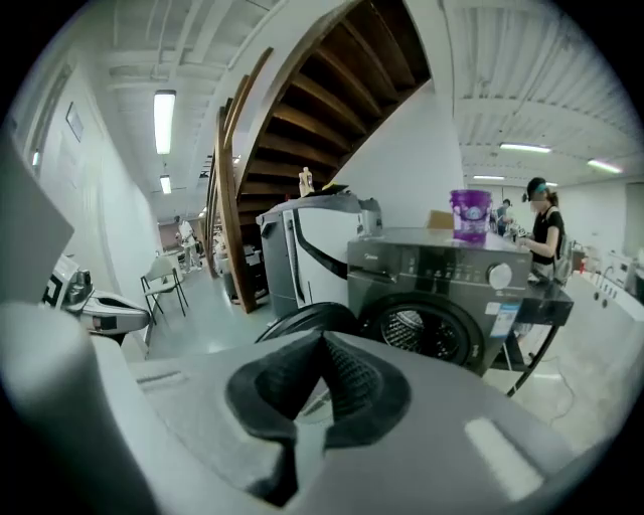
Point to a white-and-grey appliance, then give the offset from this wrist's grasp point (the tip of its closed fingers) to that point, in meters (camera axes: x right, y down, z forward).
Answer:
(302,255), offset (-0.111, -0.063, 0.754)

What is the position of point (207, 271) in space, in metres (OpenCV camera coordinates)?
(-3.003, 0.349, 3.406)

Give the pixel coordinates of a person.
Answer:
(545, 228)

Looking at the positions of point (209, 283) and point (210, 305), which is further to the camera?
point (209, 283)

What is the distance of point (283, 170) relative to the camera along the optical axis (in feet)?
4.85

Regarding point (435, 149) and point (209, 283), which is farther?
point (209, 283)

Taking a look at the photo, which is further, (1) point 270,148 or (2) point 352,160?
(2) point 352,160

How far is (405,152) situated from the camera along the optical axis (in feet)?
4.70

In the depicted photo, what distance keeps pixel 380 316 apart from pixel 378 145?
6.303ft

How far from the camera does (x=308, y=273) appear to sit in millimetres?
868

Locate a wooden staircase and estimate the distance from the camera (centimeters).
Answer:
(253,150), 102.0 centimeters

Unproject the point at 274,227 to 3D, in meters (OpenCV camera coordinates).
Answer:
(-0.306, -0.188, 0.919)

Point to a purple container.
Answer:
[469,214]

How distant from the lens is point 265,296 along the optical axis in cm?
197.7

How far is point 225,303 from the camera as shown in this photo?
1.82m

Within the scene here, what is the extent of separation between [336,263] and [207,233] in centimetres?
284.4

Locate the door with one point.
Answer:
(302, 320)

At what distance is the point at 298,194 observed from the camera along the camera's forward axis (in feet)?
6.35

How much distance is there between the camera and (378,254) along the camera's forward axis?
47.8 centimetres

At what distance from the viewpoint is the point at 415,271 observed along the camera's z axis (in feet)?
1.33

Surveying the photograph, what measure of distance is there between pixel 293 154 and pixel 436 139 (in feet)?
5.37

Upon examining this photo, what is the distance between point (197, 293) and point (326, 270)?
263.8 centimetres
